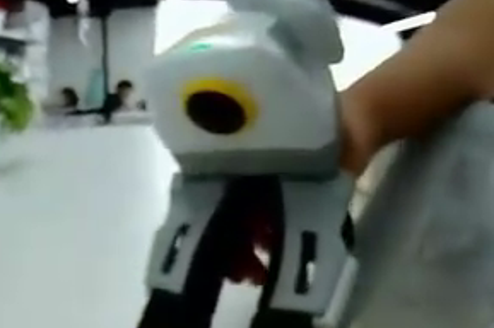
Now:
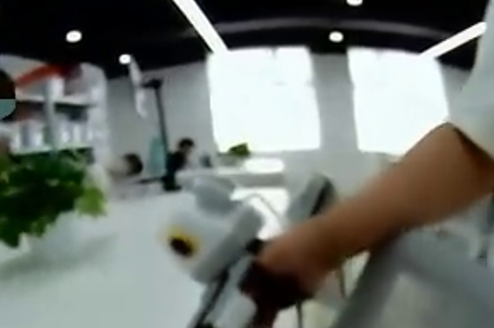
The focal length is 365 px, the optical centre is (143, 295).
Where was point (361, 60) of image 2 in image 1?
hidden
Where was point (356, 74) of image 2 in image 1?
hidden
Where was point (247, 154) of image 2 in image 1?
hidden
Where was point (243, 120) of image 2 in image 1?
hidden
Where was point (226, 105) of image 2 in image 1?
hidden
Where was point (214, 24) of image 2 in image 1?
out of view
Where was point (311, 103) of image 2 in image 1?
hidden
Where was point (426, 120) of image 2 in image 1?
hidden
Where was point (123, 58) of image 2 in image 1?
out of view
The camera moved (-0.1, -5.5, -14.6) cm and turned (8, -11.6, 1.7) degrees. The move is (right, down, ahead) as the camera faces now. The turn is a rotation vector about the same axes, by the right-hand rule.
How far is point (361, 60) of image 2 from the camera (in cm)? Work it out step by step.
In image 1: hidden, so can't triangulate
Depth ≈ 356.3 cm
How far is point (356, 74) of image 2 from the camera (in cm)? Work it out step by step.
In image 1: hidden, so can't triangulate
Depth ≈ 368.0 cm
